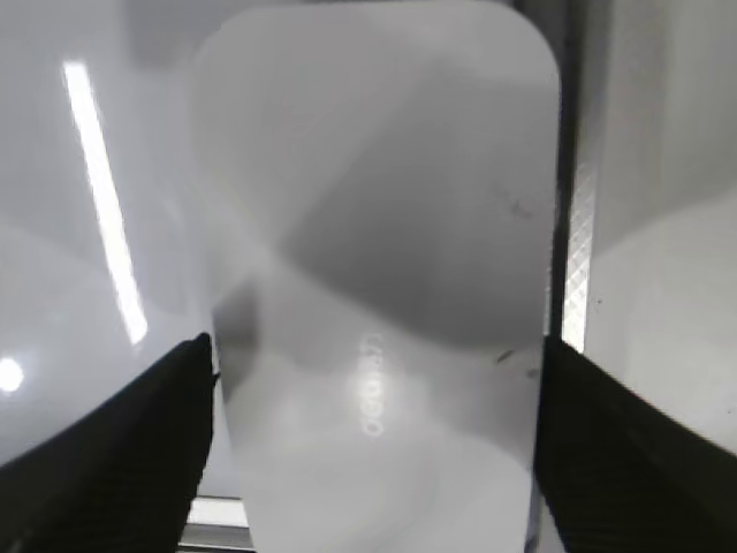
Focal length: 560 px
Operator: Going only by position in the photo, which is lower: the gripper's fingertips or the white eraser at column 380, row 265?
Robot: the gripper's fingertips
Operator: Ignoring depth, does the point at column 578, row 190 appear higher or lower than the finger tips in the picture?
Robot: higher
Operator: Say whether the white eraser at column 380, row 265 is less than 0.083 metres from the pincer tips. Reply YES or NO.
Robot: YES
